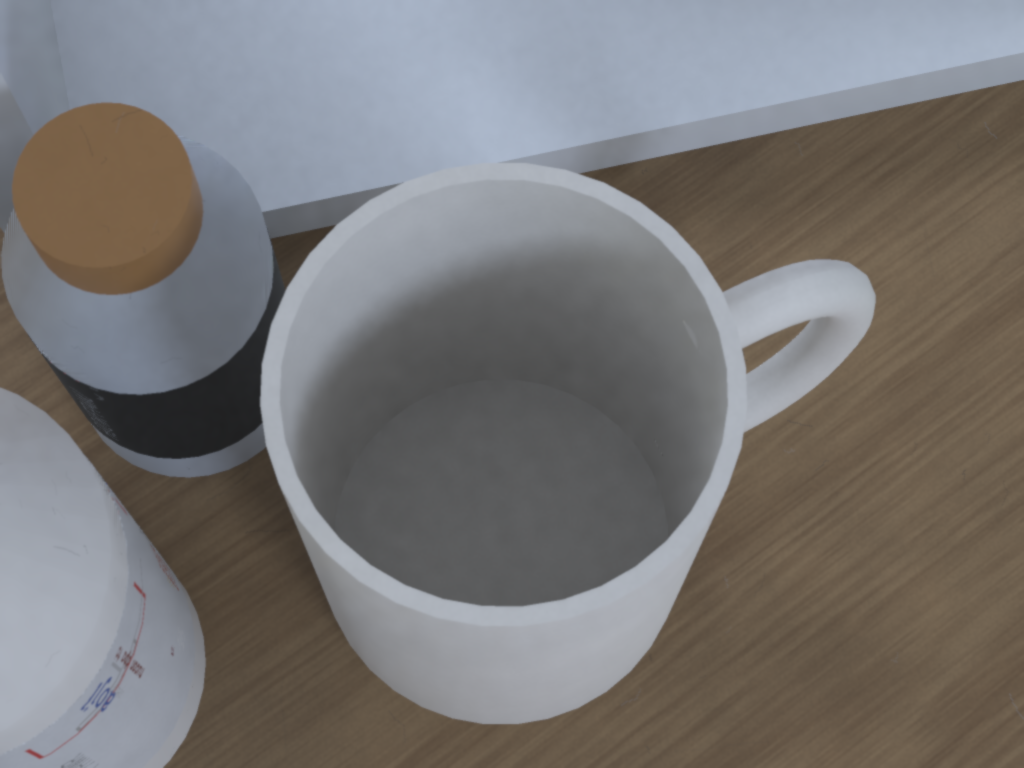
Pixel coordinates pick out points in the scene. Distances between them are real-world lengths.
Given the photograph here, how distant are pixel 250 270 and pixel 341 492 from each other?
0.073m

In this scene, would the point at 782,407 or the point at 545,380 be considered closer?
the point at 782,407

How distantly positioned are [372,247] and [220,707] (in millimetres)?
122

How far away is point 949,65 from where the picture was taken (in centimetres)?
42.2

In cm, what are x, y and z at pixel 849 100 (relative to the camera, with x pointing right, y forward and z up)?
(7.5, 42.6, 6.3)

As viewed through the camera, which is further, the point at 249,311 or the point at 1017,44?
the point at 1017,44

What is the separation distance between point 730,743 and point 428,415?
0.093 meters

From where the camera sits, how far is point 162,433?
37.5 cm

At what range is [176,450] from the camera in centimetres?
38.7

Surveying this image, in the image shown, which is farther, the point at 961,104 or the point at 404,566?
the point at 961,104

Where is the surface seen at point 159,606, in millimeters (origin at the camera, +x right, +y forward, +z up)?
(-63, 340, -40)

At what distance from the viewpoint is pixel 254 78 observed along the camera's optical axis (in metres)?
0.419

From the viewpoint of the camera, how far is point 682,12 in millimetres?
425

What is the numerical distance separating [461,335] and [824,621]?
9.8 centimetres

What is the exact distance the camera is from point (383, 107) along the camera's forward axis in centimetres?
41.7

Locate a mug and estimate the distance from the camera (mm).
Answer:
(522, 425), 407 mm

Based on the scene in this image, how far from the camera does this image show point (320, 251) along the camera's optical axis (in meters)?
0.306

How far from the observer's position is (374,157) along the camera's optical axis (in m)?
0.414
